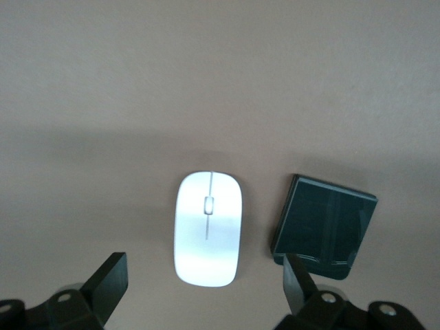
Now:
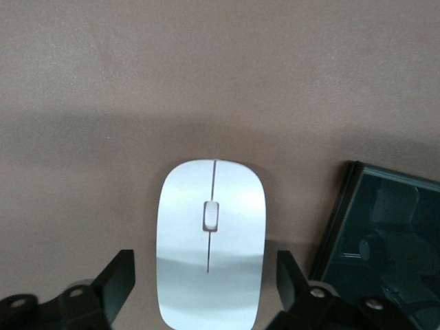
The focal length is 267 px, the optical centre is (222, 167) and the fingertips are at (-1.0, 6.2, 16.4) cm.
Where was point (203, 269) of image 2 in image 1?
[204, 237]
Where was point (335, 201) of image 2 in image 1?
[285, 199]
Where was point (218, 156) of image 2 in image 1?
[214, 169]
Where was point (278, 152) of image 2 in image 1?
[250, 167]
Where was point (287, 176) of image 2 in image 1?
[256, 182]
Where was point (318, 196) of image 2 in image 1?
[275, 195]
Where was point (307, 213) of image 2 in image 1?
[268, 206]
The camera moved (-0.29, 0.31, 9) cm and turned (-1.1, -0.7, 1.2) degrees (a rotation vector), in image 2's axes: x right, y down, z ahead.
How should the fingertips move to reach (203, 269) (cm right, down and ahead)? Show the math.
In image 1: (204, 237)
Lens distortion: small
Without the rotation = (204, 237) rotated by (1.1, 0.7, -1.2) degrees = (209, 232)
Shift in y = 232 − 269 = -37 px
Pixels from centre = 232 − 167 = 65 px
Depth = (focal length × move down − pixels from centre × move ahead) / shift = (267 × 0.31 − 65 × 9) / (-37) = (82.77 − 585) / (-37) = -502.23 / (-37) = 13.6 cm
Right of the camera = (x − centre x) × depth / focal length = (203 − 222) × 13.6 / 267 = -1.0 cm
Down from the camera = (y − centre y) × depth / focal length = (269 − 167) × 13.6 / 267 = 5.2 cm
From the fingertips = (right, down, depth) − fingertips = (-1.0, 5.2, 13.6) − (-1.0, 6.2, 16.4) = (0.0, -1.0, -2.8) cm
Is that point where the fingertips would close? maybe
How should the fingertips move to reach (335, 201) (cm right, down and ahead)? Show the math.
In image 1: (285, 199)
Lens distortion: small
Without the rotation = (285, 199) rotated by (1.1, 0.7, -1.2) degrees = (289, 193)
Shift in x = 289 − 335 = -46 px
Pixels from centre = 289 − 222 = 67 px
Depth = (focal length × move right − pixels from centre × move ahead) / shift = (267 × (-0.29) − 67 × 9) / (-46) = (-77.43 − 603) / (-46) = -680.43 / (-46) = 14.8 cm
Right of the camera = (x − centre x) × depth / focal length = (335 − 222) × 14.8 / 267 = 6.3 cm
Down from the camera = (y − centre y) × depth / focal length = (201 − 167) × 14.8 / 267 = 1.9 cm
From the fingertips = (right, down, depth) − fingertips = (6.3, 1.9, 14.8) − (-1.0, 6.2, 16.4) = (7.3, -4.3, -1.6) cm
Is that point where the fingertips would close? no
